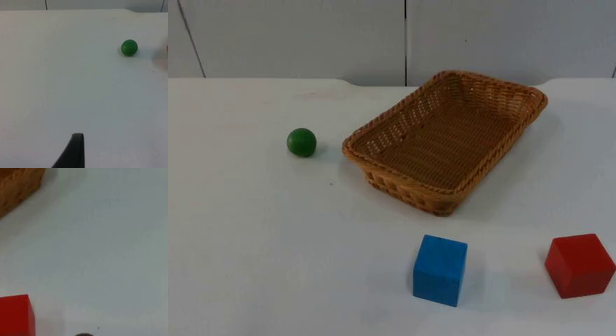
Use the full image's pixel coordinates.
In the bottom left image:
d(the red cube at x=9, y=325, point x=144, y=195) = 32cm
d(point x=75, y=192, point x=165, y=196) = 15cm
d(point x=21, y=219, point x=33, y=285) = 13cm
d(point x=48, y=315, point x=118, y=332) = 9cm
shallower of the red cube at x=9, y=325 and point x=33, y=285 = the red cube at x=9, y=325
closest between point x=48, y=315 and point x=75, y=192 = point x=48, y=315
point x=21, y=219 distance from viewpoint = 58cm
